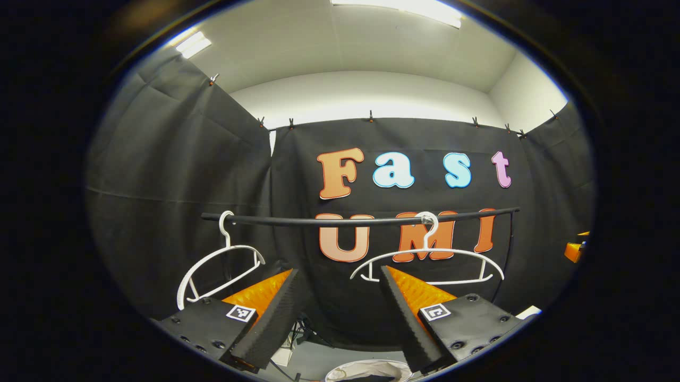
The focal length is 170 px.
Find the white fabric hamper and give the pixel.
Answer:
(366, 370)

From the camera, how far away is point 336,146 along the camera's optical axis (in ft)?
3.492

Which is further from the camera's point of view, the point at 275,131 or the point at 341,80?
the point at 341,80

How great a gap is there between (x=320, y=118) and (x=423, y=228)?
3.613 ft

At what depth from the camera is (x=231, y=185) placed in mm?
719

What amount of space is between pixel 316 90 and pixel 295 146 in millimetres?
1282

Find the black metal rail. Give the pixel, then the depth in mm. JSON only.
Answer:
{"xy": [362, 222], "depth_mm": 325}

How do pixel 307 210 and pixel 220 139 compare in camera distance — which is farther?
pixel 307 210

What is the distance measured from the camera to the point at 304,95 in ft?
5.782

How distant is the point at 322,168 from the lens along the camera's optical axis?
1.034 metres

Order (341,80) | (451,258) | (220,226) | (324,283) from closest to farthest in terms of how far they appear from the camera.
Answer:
(220,226) < (451,258) < (324,283) < (341,80)

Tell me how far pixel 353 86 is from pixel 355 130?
1.204m

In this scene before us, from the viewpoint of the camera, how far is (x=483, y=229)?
748mm

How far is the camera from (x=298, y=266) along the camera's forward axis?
977mm

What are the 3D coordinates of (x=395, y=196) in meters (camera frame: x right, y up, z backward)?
(0.309, -0.019, -0.921)

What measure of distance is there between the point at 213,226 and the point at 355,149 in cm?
92.0

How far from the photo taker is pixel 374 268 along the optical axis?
34.05 inches

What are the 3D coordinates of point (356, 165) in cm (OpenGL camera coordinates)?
(9.7, 19.0, -100.4)

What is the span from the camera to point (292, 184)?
3.466 feet
